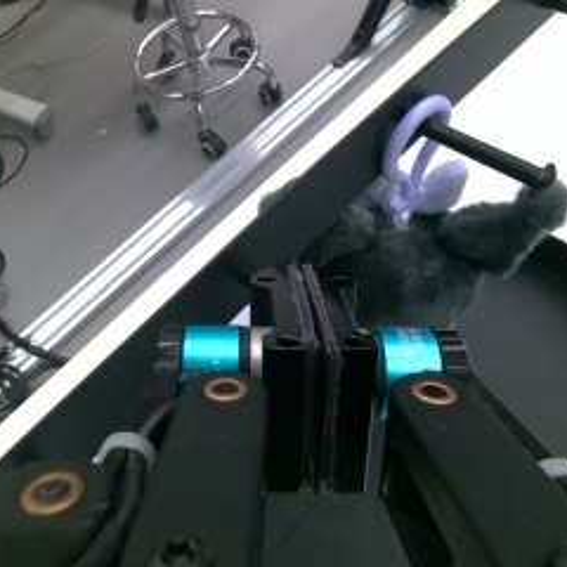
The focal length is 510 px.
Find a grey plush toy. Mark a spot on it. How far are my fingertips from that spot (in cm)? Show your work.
Where the fingertips would meet: at (292, 317), depth ≈ 11.4 cm
Grey plush toy: at (416, 265), depth ≈ 18.3 cm
Forward = object depth - fingertip depth = 18.3 - 11.4 = 6.9 cm
Right of the fingertips ≈ 5.1 cm
Down from the fingertips ≈ -1.4 cm
Total distance = √(forward² + right² + down²) = √(6.9² + 5.1² + (-1.4)²) = 8.7 cm
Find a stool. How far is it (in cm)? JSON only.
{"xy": [176, 76], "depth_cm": 138.1}
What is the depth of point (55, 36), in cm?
162.6
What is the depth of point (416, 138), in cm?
14.6
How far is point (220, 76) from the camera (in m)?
1.37
